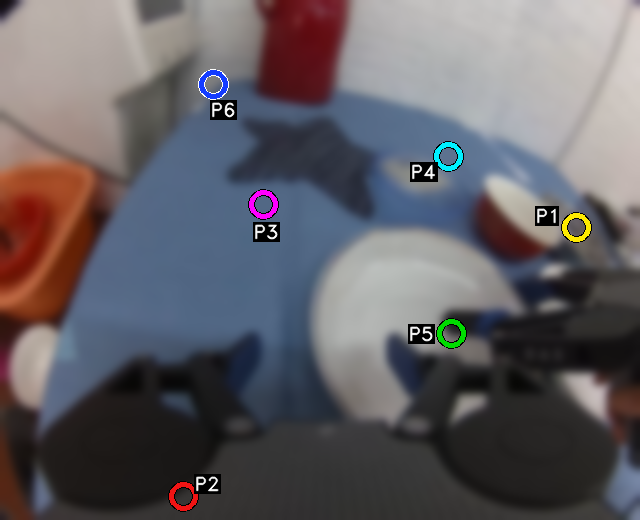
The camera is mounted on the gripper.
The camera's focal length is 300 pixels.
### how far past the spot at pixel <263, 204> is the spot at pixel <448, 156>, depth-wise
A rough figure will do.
About 168 mm

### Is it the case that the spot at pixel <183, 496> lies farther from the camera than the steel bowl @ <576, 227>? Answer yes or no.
No

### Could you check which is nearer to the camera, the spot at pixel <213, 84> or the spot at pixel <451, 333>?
The spot at pixel <451, 333>

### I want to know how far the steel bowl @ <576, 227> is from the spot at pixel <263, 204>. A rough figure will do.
About 444 mm

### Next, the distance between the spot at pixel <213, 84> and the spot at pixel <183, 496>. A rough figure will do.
About 648 mm

